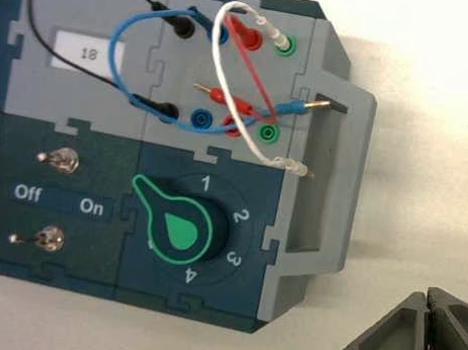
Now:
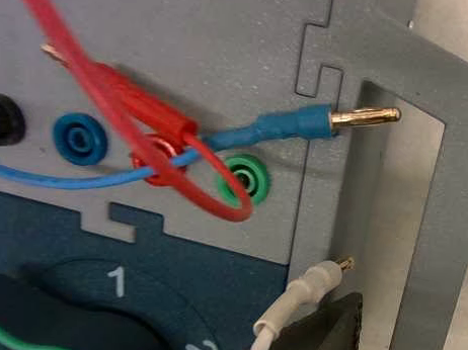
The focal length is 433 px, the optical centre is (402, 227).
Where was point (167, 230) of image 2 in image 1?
[232, 157]
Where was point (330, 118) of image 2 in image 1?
[304, 105]
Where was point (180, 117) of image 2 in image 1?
[246, 104]
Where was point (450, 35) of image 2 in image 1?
hidden
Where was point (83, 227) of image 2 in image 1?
[194, 158]
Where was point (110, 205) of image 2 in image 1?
[208, 147]
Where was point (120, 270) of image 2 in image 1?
[207, 177]
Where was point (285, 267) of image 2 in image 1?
[283, 170]
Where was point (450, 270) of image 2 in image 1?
[353, 166]
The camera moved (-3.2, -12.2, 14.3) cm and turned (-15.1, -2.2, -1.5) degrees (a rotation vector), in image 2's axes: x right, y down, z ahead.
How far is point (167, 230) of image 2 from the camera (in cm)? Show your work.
Same point in image 1: (232, 157)
Lens distortion: small
Corrected for the turn = (232, 157) rotated by (15.1, 2.2, 1.5) degrees = (241, 29)
Parallax in y = 29 - 230 = -201 px
Pixels from centre = 29 - 227 = -198 px
Depth = (focal length · move down - pixels from centre · move ahead) / parallax = (433 · (-12.2) - (-198) · 14.3) / (-201) = (-5282.6 - (-2831.4)) / (-201) = -2451.2 / (-201) = 12.2 cm
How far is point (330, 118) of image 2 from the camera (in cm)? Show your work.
Same point in image 1: (304, 105)
Lens distortion: small
Corrected for the turn = (304, 105) rotated by (15.1, 2.2, 1.5) degrees = (316, -33)
Parallax in y = -33 - 118 = -151 px
Pixels from centre = -33 - 227 = -260 px
Depth = (focal length · move down - pixels from centre · move ahead) / parallax = (433 · (-12.2) - (-260) · 14.3) / (-151) = (-5282.6 - (-3718)) / (-151) = -1564.6 / (-151) = 10.4 cm
